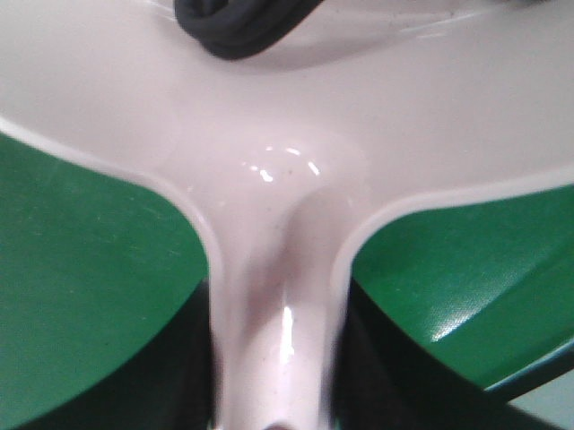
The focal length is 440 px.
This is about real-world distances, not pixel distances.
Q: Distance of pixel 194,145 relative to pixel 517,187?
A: 10.3 centimeters.
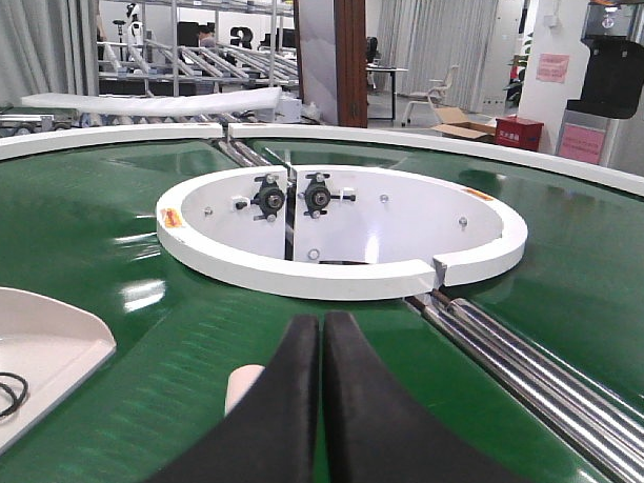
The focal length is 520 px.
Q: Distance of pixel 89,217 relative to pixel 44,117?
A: 109.4 centimeters.
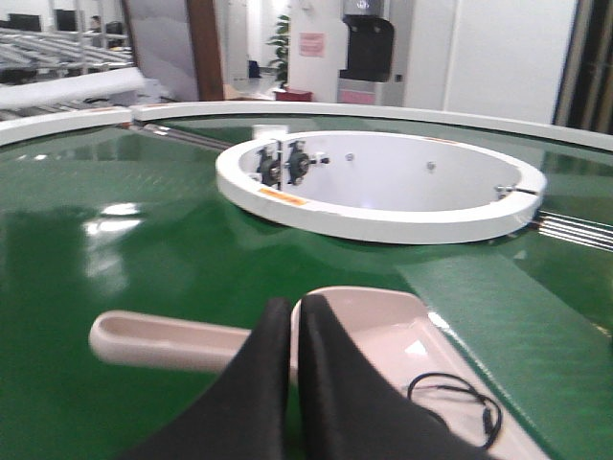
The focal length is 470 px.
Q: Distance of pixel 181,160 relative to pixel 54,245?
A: 43.5 centimeters.
